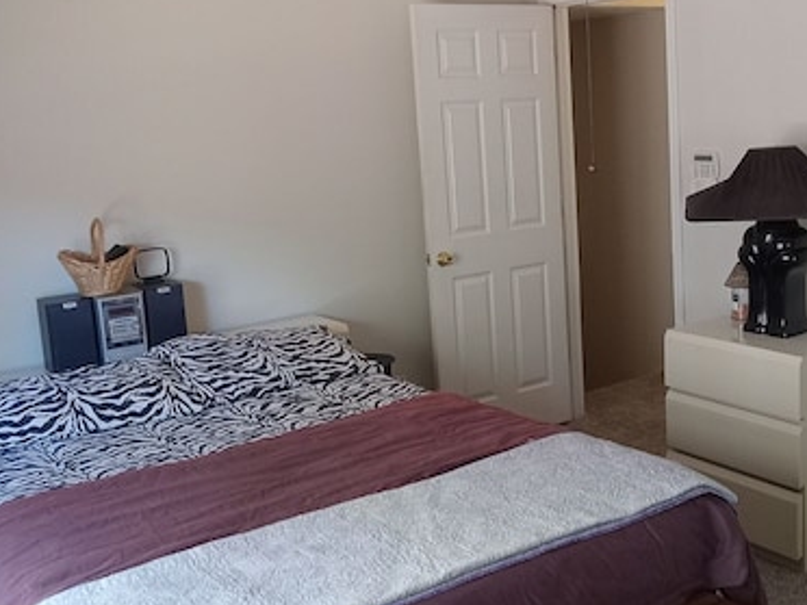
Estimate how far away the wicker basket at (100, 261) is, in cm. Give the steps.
Endpoints: (82, 295), (135, 246)
Physical size ≈ 24.5 cm
Size in pixels = √((135 - 82)² + (295 - 246)²) = 72 px
Focal length ≈ 1040 px
Distance = focal length · physical size / size in pixels = 1040 · 24.5 / 72 = 353.9 cm
